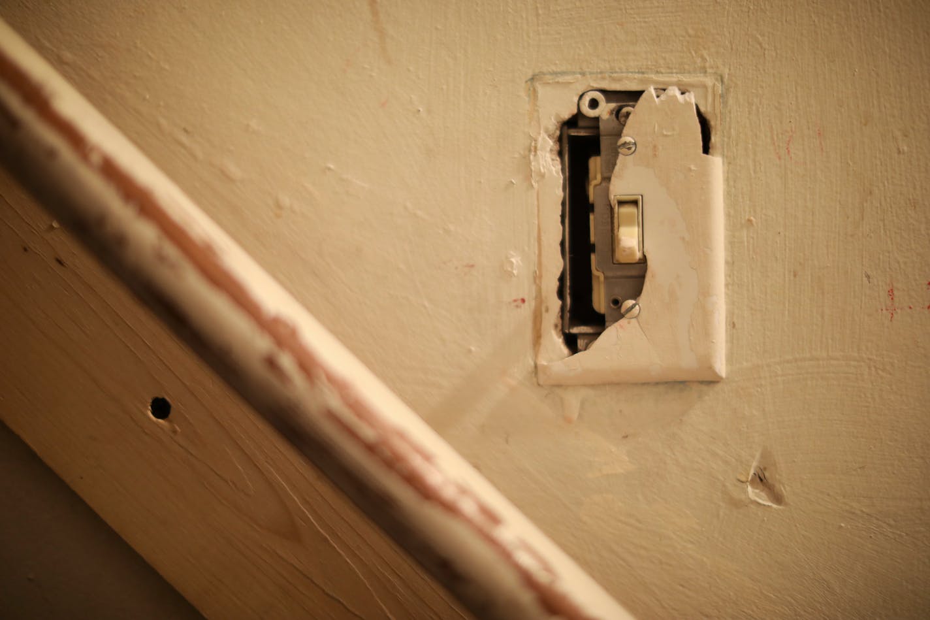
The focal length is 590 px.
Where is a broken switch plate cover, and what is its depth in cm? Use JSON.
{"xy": [627, 227], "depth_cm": 21.5}
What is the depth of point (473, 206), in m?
0.224
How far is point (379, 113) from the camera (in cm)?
22.1
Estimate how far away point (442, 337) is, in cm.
22.4
